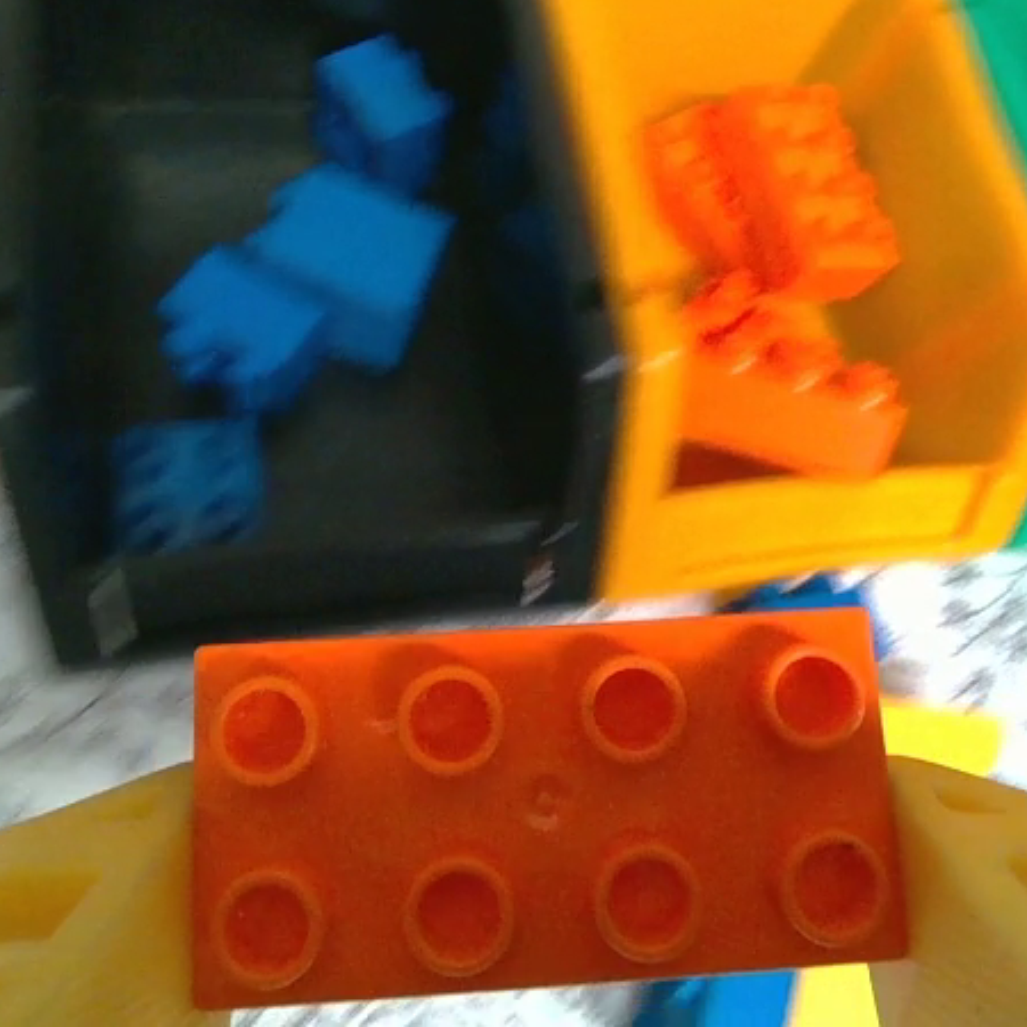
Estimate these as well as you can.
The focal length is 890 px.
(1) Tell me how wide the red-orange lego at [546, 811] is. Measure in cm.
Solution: 3.0 centimetres
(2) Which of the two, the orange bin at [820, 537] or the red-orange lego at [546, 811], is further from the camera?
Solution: The orange bin
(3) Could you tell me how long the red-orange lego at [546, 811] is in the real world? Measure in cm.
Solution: 6.4 centimetres
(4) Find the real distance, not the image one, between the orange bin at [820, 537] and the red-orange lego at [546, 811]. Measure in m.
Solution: 0.164 metres
